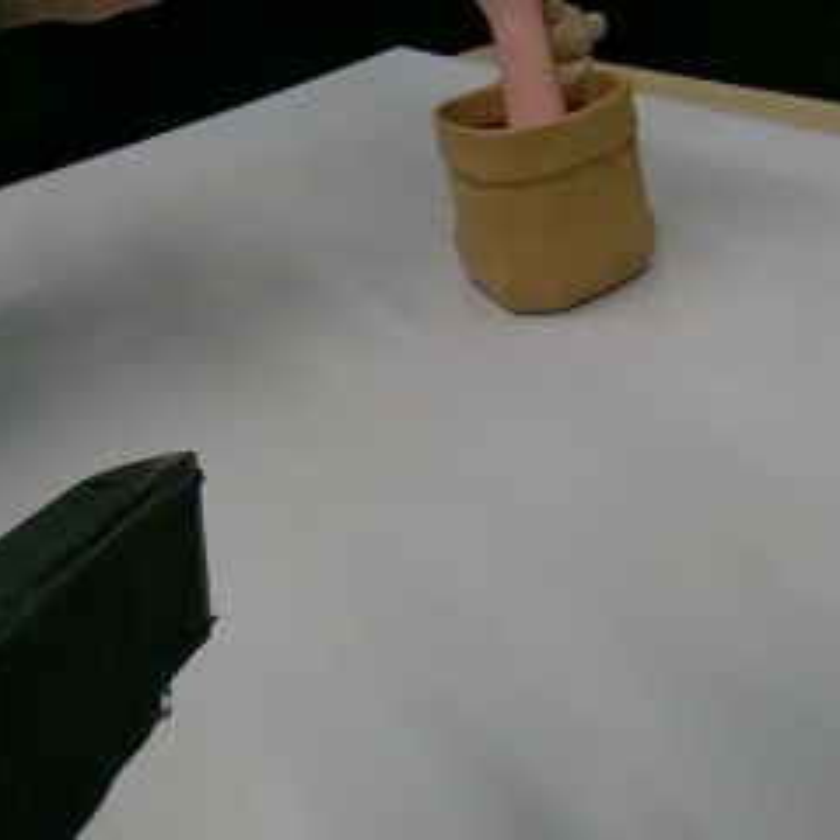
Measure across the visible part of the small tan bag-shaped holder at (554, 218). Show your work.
Physical size ≈ 7.4 cm
Edges: (456, 208), (642, 179)
Apparent size = √((642 − 456)² + (208 − 179)²) = 188 px
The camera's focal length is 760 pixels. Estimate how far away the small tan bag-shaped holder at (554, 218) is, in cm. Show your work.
Depth = focal length × physical size ÷ apparent size = 760 × 7.4 ÷ 188 = 29.9 cm
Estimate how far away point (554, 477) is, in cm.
24.0
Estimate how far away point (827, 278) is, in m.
0.303
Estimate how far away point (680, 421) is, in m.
0.251
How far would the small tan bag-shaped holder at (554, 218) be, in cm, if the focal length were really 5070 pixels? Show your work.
Depth = focal length × physical size ÷ apparent size = 5070 × 7.4 ÷ 188 = 199.6 cm
